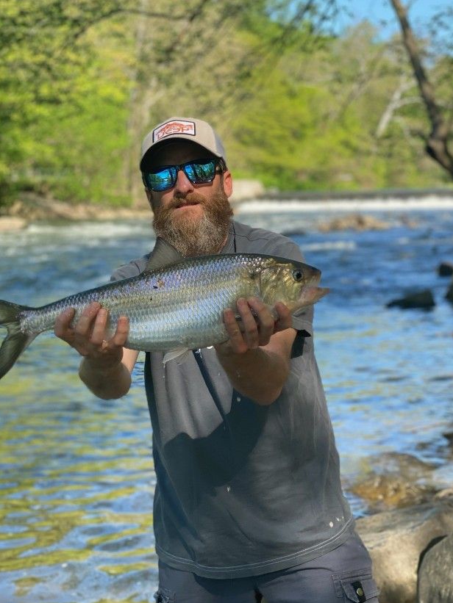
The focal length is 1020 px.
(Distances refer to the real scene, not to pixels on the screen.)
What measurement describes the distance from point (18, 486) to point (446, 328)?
1056 centimetres

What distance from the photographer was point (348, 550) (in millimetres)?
3147

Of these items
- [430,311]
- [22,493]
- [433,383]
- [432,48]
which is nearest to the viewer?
[22,493]

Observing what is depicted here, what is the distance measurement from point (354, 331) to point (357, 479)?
908 centimetres

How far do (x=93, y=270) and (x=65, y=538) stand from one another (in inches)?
778

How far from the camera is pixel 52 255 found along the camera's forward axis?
3023cm

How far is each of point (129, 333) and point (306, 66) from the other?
14.3 meters

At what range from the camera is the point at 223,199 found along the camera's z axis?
3414mm

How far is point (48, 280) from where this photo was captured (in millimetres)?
24240

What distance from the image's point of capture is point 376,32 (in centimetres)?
1842

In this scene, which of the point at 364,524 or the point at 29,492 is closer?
the point at 364,524

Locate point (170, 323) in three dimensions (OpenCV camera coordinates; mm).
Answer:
(-163, 65, 2991)

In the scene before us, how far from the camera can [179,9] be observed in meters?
19.5

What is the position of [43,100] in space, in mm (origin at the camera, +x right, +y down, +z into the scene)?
(-2830, -3107, 15732)

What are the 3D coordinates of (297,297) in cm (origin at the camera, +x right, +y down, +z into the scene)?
(20, -1, 290)

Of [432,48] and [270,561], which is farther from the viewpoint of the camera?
[432,48]

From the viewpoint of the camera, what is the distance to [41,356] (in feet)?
47.3

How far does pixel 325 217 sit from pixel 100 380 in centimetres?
4515

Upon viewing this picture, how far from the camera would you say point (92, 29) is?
2099 cm

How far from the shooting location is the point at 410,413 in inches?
410

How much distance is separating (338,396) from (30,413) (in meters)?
3.35

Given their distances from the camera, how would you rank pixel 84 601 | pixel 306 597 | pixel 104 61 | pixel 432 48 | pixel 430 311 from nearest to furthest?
pixel 306 597 < pixel 84 601 < pixel 432 48 < pixel 430 311 < pixel 104 61

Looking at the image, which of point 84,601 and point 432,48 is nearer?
point 84,601
